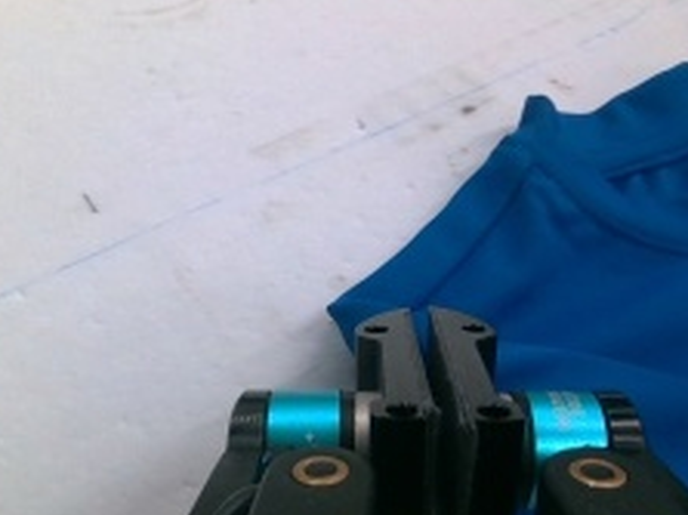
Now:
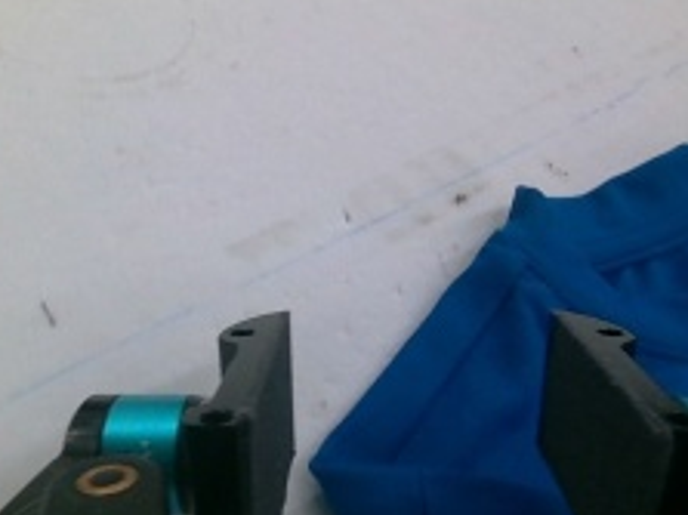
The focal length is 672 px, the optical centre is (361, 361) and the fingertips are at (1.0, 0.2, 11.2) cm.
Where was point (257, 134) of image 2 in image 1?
[276, 56]
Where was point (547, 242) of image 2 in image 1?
[556, 147]
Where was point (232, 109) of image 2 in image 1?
[253, 36]
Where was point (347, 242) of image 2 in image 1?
[361, 145]
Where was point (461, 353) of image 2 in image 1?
[474, 240]
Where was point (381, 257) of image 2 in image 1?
[393, 158]
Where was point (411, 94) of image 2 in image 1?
[420, 22]
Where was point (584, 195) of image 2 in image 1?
[591, 111]
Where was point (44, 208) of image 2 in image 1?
[84, 117]
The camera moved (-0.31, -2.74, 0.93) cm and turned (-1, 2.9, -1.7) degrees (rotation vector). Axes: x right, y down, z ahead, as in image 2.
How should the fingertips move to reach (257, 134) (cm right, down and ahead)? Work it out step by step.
Same point in image 1: (276, 56)
Lens distortion: small
Without the rotation = (276, 56) rotated by (1, -2.9, 1.7) degrees = (250, 36)
Shift in y = 36 − 134 = -98 px
Pixels from centre = 36 − 361 = -325 px
Depth = (focal length × move down − pixels from centre × move ahead) / shift = (672 × (-2.74) − (-325) × 0.93) / (-98) = (-1841.28 − (-302.25)) / (-98) = -1539.03 / (-98) = 15.7 cm
Right of the camera = (x − centre x) × depth / focal length = (257 − 361) × 15.7 / 672 = -2.4 cm
Down from the camera = (y − centre y) × depth / focal length = (134 − 361) × 15.7 / 672 = -5.3 cm
Offset = (right, down, depth) − fingertips = (-2.4, -5.3, 15.7) − (1.0, 0.2, 11.2) = (-3.4, -5.5, 4.5) cm
If I closed now, would that point be between the fingertips? no
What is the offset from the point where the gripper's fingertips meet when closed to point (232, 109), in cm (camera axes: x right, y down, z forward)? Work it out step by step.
Same point in image 1: (253, 36)
Lens distortion: small
Without the rotation = (253, 36) rotated by (1, -2.9, 1.7) degrees = (227, 15)
Shift in y = 15 − 109 = -94 px
Pixels from centre = 15 − 361 = -346 px
Depth = (focal length × move down − pixels from centre × move ahead) / shift = (672 × (-2.74) − (-346) × 0.93) / (-94) = (-1841.28 − (-321.78)) / (-94) = -1519.5 / (-94) = 16.2 cm
Right of the camera = (x − centre x) × depth / focal length = (232 − 361) × 16.2 / 672 = -3.1 cm
Down from the camera = (y − centre y) × depth / focal length = (109 − 361) × 16.2 / 672 = -6.1 cm
Offset = (right, down, depth) − fingertips = (-3.1, -6.1, 16.2) − (1.0, 0.2, 11.2) = (-4.1, -6.3, 5.0) cm
If I closed now, would that point be between the fingertips? no
